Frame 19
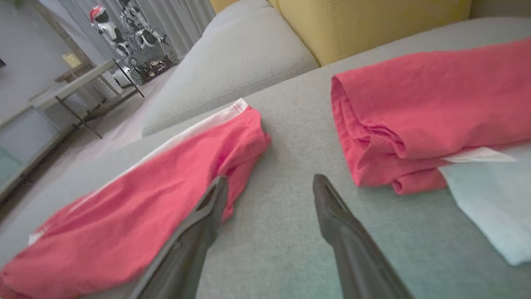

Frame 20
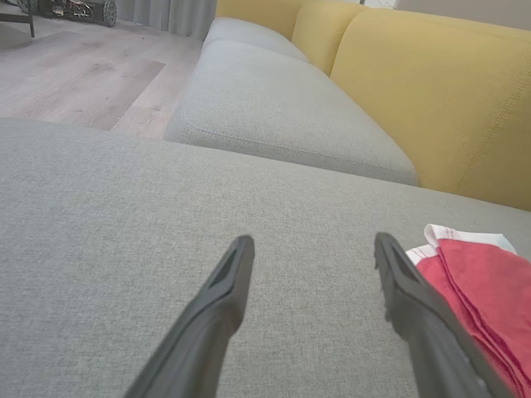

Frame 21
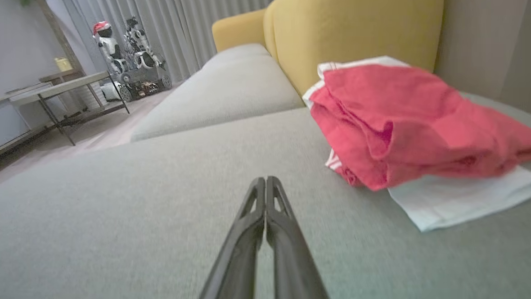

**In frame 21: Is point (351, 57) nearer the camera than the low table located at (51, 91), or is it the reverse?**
point (351, 57)

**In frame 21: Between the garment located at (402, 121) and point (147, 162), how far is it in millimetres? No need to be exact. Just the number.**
354

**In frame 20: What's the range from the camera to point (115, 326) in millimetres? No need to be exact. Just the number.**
189

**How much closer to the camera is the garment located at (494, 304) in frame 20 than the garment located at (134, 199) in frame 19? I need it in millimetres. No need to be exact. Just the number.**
42

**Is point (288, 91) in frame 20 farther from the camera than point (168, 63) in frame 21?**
nope

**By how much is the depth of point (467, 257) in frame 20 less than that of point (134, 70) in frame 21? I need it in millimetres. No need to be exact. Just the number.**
2907

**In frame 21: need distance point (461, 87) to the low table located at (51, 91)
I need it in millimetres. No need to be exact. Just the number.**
2470

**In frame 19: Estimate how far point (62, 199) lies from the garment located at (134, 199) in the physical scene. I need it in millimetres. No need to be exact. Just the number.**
269

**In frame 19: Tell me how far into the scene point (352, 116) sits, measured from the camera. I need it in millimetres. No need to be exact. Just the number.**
194

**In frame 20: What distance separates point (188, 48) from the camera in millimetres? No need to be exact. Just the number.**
2899

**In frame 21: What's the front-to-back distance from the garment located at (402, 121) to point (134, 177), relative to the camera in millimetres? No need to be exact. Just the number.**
152

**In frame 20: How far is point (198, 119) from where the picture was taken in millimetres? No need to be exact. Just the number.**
610

